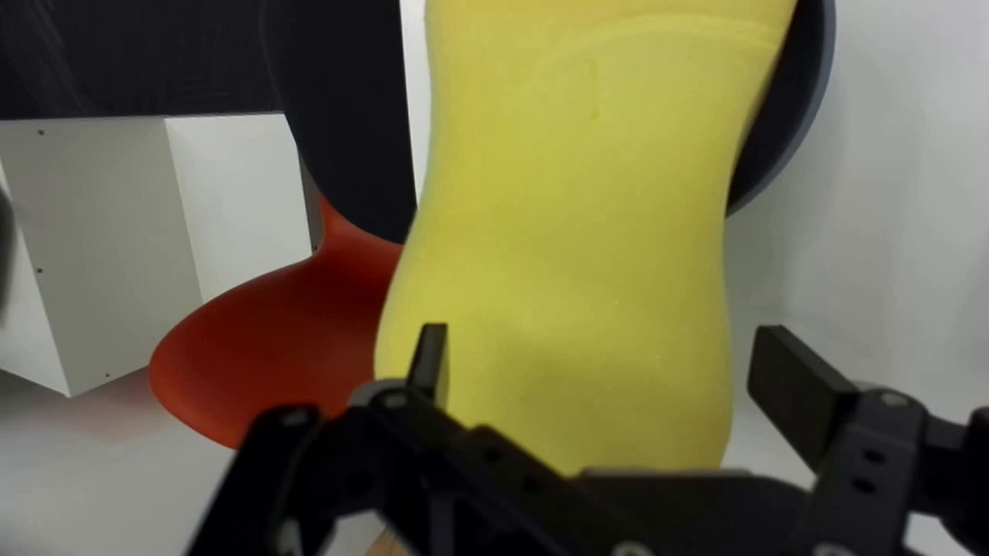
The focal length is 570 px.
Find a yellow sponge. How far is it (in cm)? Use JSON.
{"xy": [596, 91], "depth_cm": 17.9}
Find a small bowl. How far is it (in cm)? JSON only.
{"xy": [794, 93], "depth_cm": 20.2}
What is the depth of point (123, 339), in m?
1.000
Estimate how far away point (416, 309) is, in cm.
19.8
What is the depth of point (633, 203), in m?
0.175
